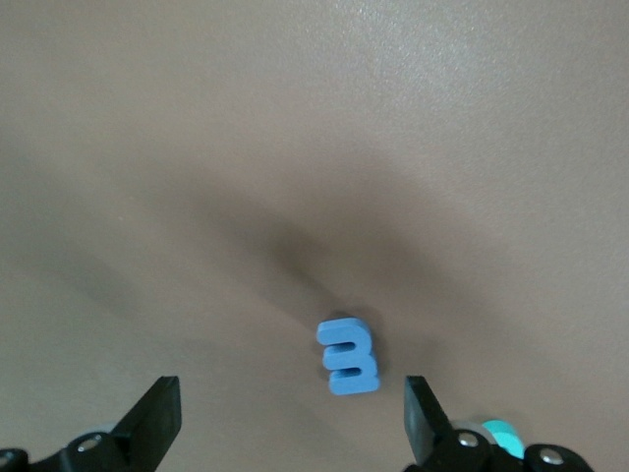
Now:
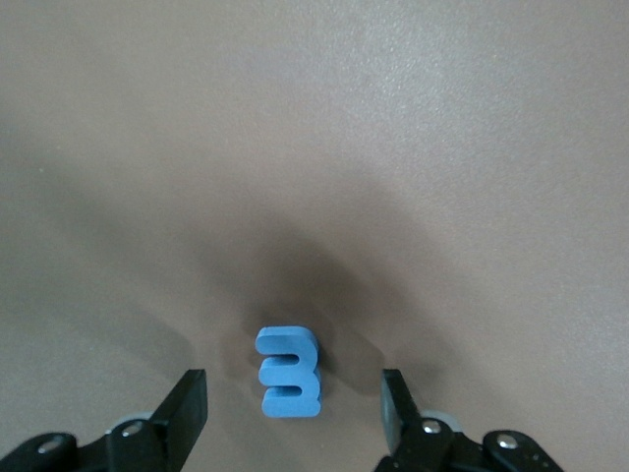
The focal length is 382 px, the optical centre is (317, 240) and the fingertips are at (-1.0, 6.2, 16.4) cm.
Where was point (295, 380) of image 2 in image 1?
[354, 362]
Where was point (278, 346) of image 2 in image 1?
[336, 337]
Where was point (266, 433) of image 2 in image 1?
[336, 407]
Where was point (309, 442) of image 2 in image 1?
[373, 411]
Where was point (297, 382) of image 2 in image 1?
[357, 364]
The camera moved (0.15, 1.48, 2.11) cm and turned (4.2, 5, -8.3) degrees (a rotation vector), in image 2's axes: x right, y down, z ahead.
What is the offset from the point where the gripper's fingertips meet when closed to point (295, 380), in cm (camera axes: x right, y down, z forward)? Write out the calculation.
In image 1: (354, 362)
Lens distortion: small
Without the rotation = (354, 362) rotated by (-4.2, -5, 8.3) degrees = (301, 395)
Shift in y = 395 - 380 = 15 px
Pixels from centre = 395 - 240 = 155 px
Depth = (focal length · move down - pixels from centre · move ahead) / shift = (382 · 1.48 - 155 · 2.11) / 15 = (565.36 - 327.05) / 15 = 238.31 / 15 = 15.9 cm
Right of the camera = (x - centre x) · depth / focal length = (295 - 317) · 15.9 / 382 = -0.9 cm
Down from the camera = (y - centre y) · depth / focal length = (380 - 240) · 15.9 / 382 = 5.8 cm
From the fingertips = (right, down, depth) - fingertips = (-0.9, 5.8, 15.9) - (-1.0, 6.2, 16.4) = (0.1, -0.4, -0.5) cm
Would the fingertips close on that exact spot? yes
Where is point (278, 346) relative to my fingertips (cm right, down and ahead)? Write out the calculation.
In image 1: (336, 337)
Lens distortion: small
Without the rotation = (336, 337) rotated by (-4.2, -5, 8.3) degrees = (286, 367)
Shift in y = 367 - 346 = 21 px
Pixels from centre = 367 - 240 = 127 px
Depth = (focal length · move down - pixels from centre · move ahead) / shift = (382 · 1.48 - 127 · 2.11) / 21 = (565.36 - 267.97) / 21 = 297.39 / 21 = 14.2 cm
Right of the camera = (x - centre x) · depth / focal length = (278 - 317) · 14.2 / 382 = -1.4 cm
Down from the camera = (y - centre y) · depth / focal length = (346 - 240) · 14.2 / 382 = 3.9 cm
From the fingertips = (right, down, depth) - fingertips = (-1.4, 3.9, 14.2) - (-1.0, 6.2, 16.4) = (-0.4, -2.3, -2.2) cm
Would the fingertips close on that exact spot? no
